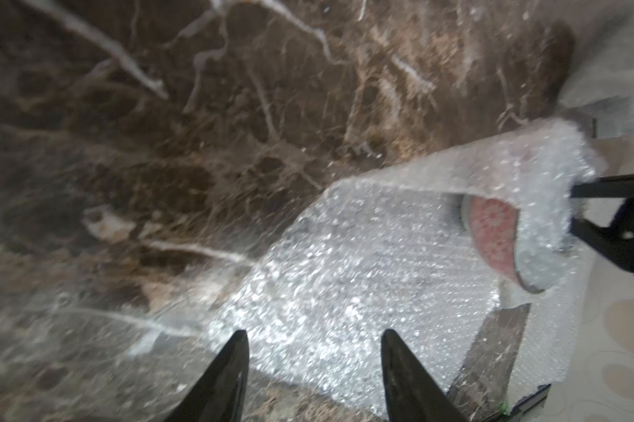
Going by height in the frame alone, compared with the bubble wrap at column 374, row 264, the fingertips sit lower.
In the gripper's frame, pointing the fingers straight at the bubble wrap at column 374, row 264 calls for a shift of 0.05 m to the right and 0.03 m down.
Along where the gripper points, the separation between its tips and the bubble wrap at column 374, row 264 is 0.08 m.
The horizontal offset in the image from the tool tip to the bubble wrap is 0.05 m to the right.
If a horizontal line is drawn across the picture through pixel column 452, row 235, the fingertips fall below it.
